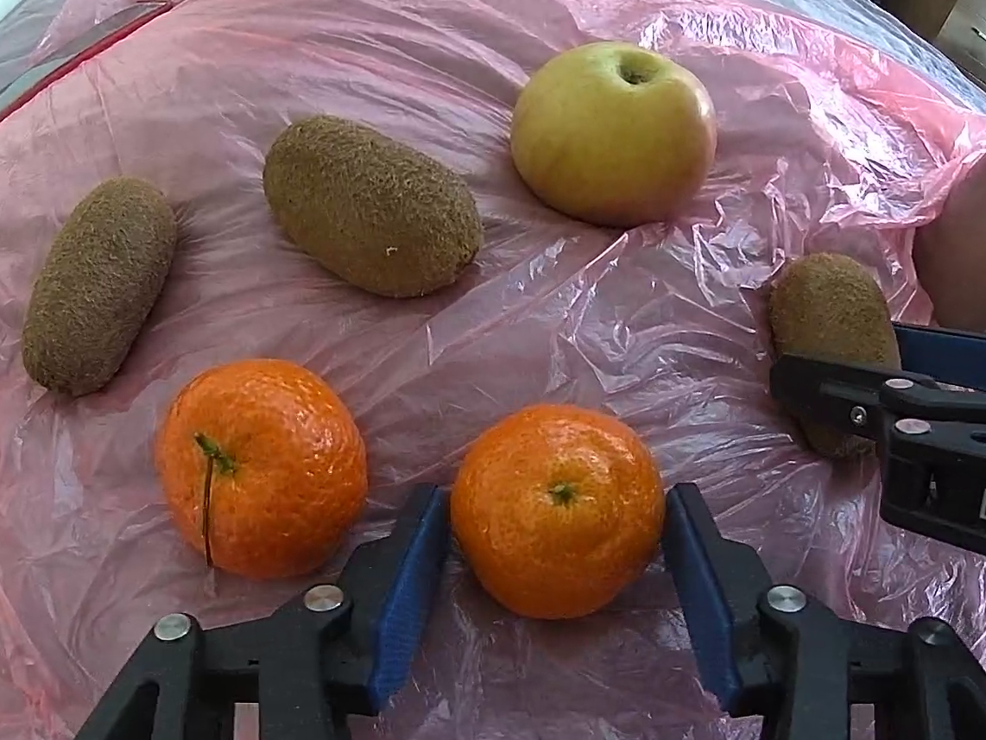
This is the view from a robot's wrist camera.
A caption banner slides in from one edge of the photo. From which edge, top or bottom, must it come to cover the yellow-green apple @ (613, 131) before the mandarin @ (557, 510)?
Top
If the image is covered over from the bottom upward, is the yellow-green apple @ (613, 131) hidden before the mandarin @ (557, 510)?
No
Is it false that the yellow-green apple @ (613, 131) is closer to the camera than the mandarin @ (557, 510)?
Yes
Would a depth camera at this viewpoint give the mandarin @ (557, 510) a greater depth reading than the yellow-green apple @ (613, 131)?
No
